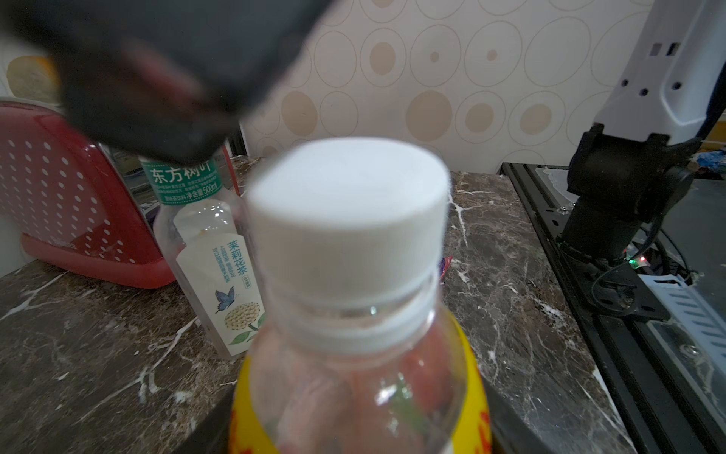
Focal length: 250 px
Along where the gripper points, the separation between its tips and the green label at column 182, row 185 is 93 millimeters.
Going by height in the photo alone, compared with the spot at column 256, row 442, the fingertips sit higher.
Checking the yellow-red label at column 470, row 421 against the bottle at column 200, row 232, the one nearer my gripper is the yellow-red label.
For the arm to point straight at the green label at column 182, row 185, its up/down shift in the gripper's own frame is 37 millimeters up.
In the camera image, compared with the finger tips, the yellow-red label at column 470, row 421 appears lower.
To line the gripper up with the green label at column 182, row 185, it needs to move 113 millimeters left.
